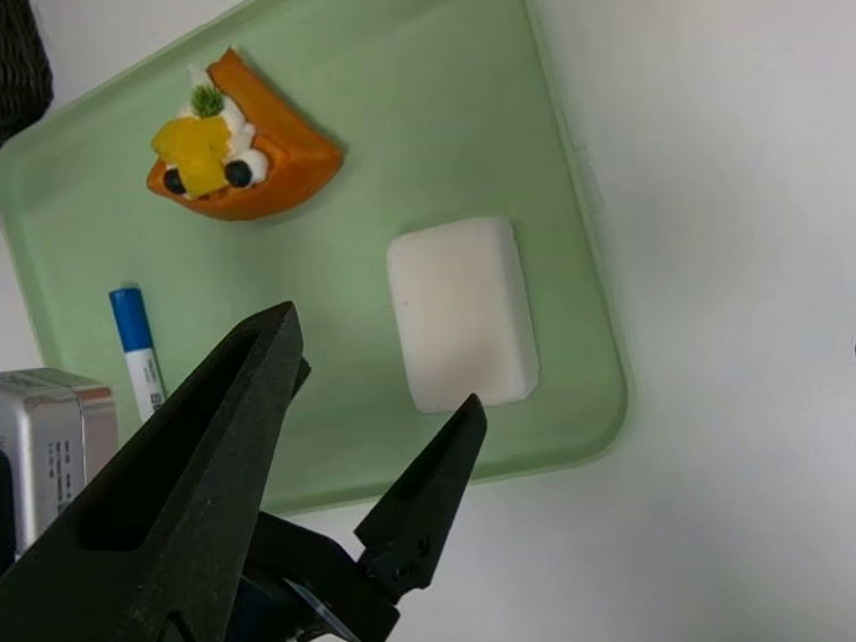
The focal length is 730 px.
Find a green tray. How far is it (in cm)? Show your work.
Location: (389, 37)
Edges: (240, 4), (363, 497)
Span in the image = √((363 − 240)² + (497 − 4)²) = 508 px
Actual span ≈ 27.3 cm
Depth = focal length × actual span / span in the image = 730 × 27.3 / 508 = 39.2 cm
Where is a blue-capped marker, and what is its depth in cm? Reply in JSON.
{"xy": [129, 314], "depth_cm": 43.8}
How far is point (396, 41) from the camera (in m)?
0.358
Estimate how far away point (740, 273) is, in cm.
31.2
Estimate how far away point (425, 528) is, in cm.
24.6
